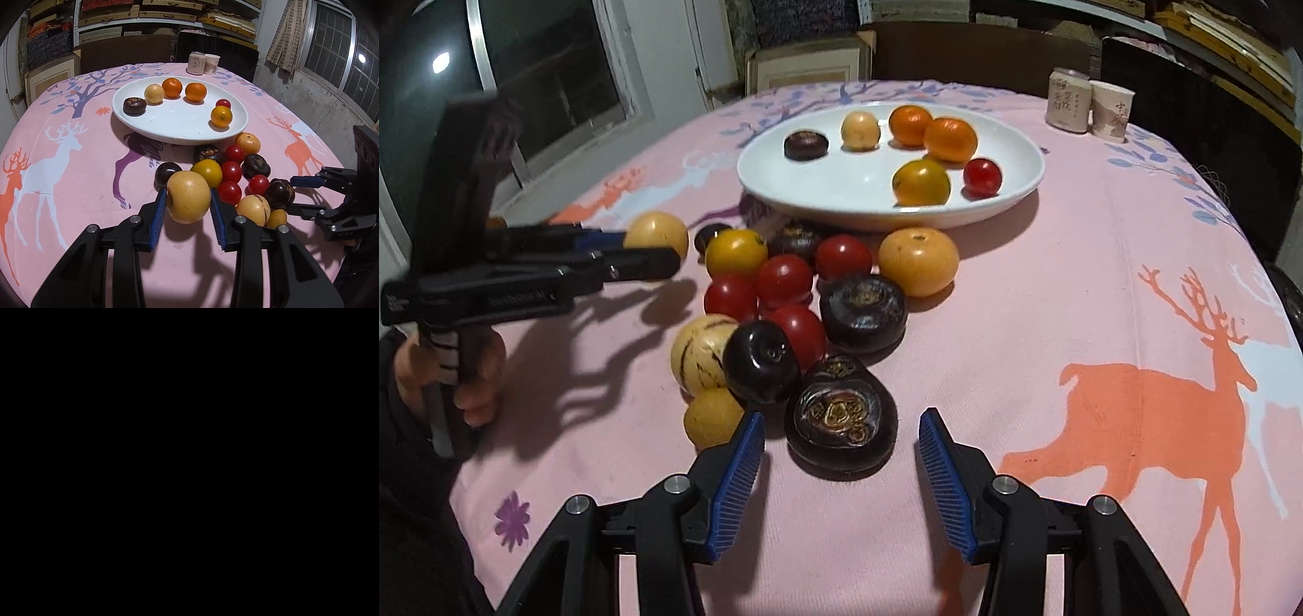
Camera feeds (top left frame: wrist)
The estimated width of the pale yellow fruit at [189, 197] is 34 mm.
As far as I can tell, the desk at [71, 213] is 114 mm from the camera.
